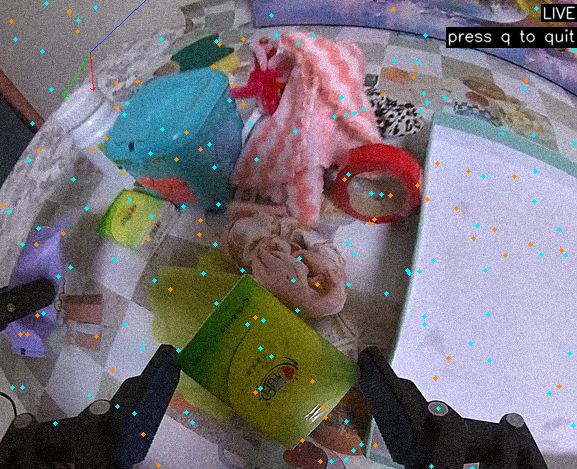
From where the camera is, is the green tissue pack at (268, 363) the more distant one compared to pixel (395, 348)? No
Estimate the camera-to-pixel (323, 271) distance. Around 15.0 cm
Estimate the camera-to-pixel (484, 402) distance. Around 12.3 cm
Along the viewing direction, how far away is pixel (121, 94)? Around 38.1 cm
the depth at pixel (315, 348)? Around 10.5 cm
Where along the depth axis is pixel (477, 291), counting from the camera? Around 15.4 cm
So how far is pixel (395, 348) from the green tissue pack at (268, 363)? Around 6.6 cm
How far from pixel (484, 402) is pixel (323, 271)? Around 12.9 cm
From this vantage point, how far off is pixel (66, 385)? Around 17.5 cm
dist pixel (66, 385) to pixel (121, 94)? Around 42.5 cm
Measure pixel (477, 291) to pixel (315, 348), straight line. Around 12.0 cm
